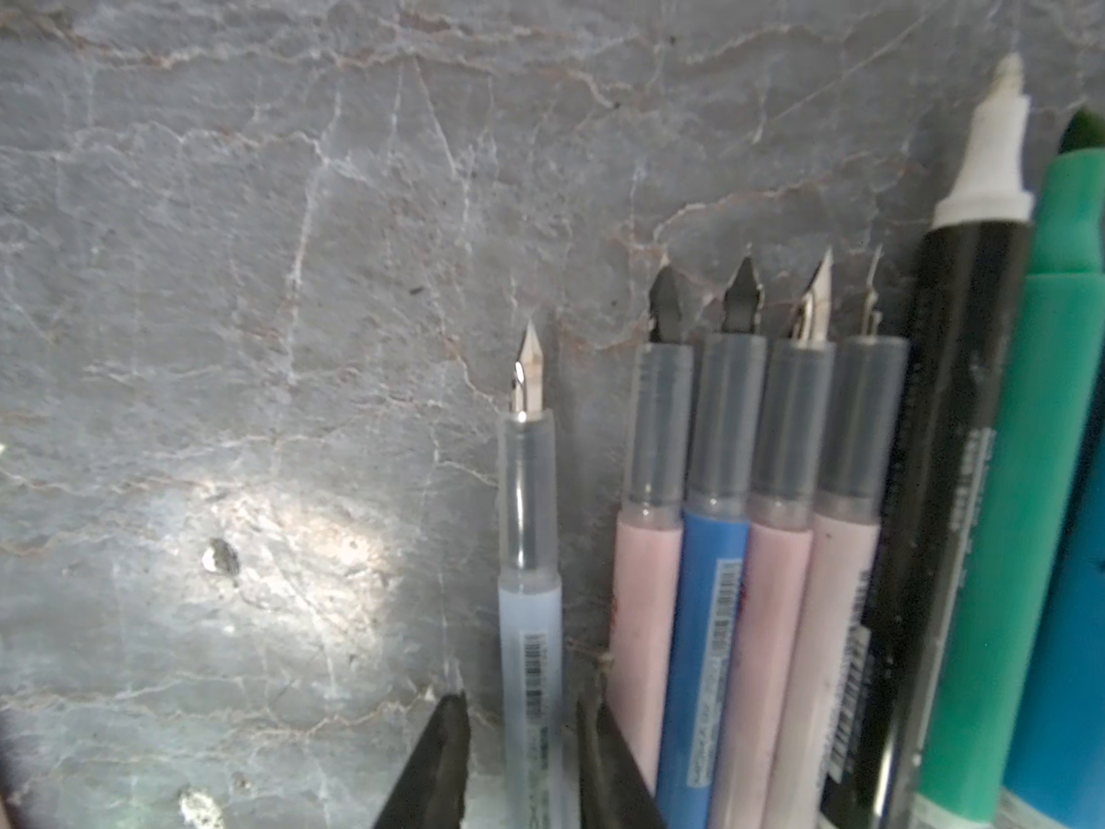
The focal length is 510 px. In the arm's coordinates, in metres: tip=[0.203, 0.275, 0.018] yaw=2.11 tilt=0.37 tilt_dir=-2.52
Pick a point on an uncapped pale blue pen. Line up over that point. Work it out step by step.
Uncapped pale blue pen: at (531, 611)
Spot straight below the gripper: (512, 724)
Error right in the picture ≈ 0.003 m
Error up in the picture ≈ 0.021 m
Picture right, in the arm's axes = (cos(yaw), sin(yaw)) = (cos(2.11), sin(2.11)) = (-0.513, 0.858)
Picture up, in the arm's axes = (-sin(yaw), cos(yaw)) = (-0.858, -0.513)
Move = error right × picture right + error up × picture up = 0.003 × (-0.513, 0.858) + 0.021 × (-0.858, -0.513) = (-0.020, -0.008) m
New position = tip + move = (0.203, 0.275) + (-0.020, -0.008) = (0.183, 0.267) m
Distance to move = √((-0.020)² + (-0.008)²) = 0.022 m
Lined up already (within 0.02 m)? 0.022 ≥ 0.02, so no
